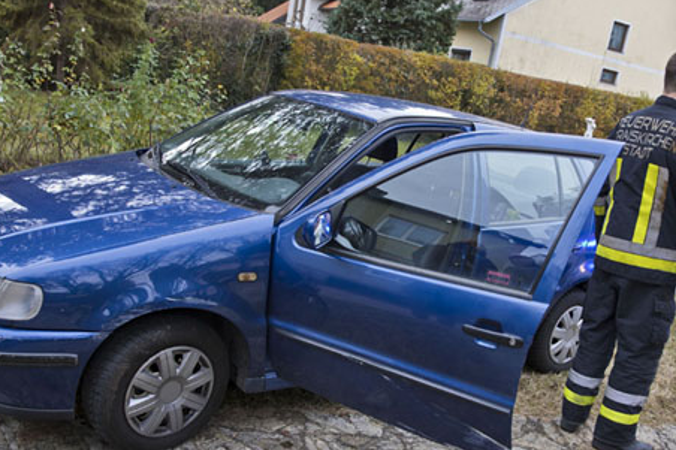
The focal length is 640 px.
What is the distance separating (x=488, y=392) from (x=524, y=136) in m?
1.22

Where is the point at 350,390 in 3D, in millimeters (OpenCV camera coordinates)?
(59, 748, 2853)

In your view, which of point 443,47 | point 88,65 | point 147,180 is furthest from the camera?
point 443,47

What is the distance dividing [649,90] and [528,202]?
29594 mm

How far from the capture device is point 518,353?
8.34 feet

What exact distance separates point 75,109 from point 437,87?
10.9 metres

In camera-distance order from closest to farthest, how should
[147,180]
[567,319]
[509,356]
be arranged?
[509,356] < [147,180] < [567,319]

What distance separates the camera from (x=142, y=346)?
8.77 feet

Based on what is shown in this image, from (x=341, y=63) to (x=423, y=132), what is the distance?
11.2 metres

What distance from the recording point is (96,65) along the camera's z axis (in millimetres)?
14414

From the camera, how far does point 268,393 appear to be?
11.6ft

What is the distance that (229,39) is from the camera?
44.7 feet

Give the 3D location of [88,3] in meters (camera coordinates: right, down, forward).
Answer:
(-5.22, -4.66, 14.31)

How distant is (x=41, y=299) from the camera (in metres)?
2.53

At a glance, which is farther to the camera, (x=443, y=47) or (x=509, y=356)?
(x=443, y=47)

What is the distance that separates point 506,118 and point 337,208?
14.6m

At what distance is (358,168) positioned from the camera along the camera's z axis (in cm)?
323

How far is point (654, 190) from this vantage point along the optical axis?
9.47 feet

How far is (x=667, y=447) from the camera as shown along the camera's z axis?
11.5 ft

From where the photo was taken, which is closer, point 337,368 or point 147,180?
point 337,368

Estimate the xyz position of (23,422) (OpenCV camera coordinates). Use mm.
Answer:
(-1441, 912, 3046)

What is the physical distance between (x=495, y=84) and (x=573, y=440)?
45.1 ft

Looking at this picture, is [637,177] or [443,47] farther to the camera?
[443,47]
